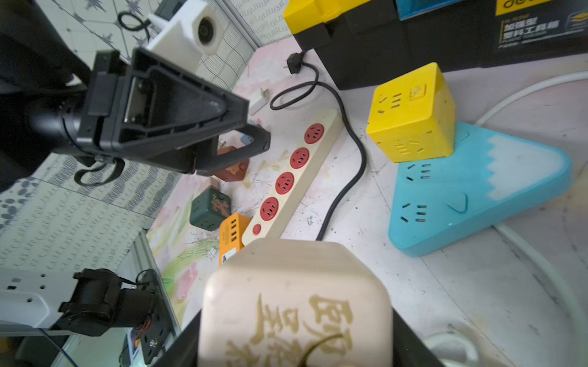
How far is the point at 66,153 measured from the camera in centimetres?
18.5

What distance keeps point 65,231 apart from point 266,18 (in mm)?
822

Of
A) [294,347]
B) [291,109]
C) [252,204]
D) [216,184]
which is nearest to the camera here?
[294,347]

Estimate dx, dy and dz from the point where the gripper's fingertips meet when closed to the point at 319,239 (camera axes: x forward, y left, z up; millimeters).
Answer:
(182, -38, -24)

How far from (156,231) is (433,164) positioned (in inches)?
27.08

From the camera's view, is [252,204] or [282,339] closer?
[282,339]

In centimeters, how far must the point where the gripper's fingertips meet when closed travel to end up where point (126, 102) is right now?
14.4

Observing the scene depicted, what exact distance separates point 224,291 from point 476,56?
0.341 m

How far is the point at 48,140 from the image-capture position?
0.175 m

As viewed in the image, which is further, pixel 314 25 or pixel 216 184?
pixel 216 184

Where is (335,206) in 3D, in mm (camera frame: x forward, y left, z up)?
(274, -59, -33)

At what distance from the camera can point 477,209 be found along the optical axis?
6.50 inches

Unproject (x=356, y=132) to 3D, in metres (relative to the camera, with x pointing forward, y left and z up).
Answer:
(0.325, -0.103, 0.069)

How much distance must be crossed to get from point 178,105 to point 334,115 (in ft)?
0.792

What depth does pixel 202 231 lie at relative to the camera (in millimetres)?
463

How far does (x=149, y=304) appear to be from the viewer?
423 millimetres

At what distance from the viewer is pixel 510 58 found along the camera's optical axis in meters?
0.226

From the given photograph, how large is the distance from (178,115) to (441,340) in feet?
0.882

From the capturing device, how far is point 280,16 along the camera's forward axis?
63.2 centimetres

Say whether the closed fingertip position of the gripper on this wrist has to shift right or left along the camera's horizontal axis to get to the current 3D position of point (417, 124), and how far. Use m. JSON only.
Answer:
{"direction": "right", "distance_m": 0.107}

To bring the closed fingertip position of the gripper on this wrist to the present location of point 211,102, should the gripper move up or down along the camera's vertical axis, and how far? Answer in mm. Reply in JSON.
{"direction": "up", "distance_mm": 100}

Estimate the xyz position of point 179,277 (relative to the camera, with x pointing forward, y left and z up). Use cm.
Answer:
(44.0, 23.9, -19.5)

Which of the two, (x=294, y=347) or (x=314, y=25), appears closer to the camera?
(x=294, y=347)

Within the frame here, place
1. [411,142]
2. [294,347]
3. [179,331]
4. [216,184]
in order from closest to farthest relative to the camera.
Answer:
[294,347]
[179,331]
[411,142]
[216,184]

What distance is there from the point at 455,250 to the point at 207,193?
1.264 ft

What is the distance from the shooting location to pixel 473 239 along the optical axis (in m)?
0.191

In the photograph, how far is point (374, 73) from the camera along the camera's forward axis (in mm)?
316
